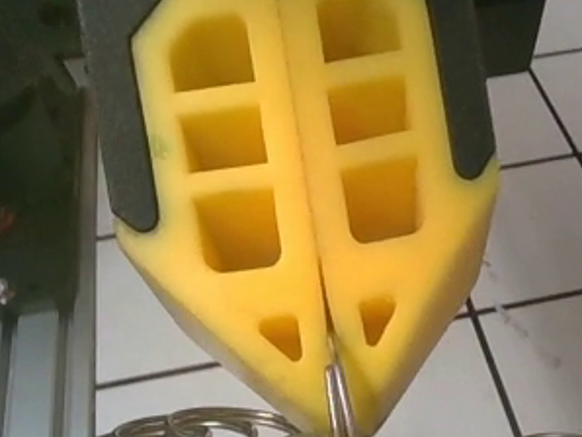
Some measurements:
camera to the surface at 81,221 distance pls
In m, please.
0.473m
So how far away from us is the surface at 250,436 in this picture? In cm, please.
34.9cm
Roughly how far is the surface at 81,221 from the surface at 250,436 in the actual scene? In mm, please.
190mm
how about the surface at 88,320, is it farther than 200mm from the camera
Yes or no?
yes
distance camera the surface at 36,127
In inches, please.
17.4in
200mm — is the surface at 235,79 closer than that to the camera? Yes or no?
yes
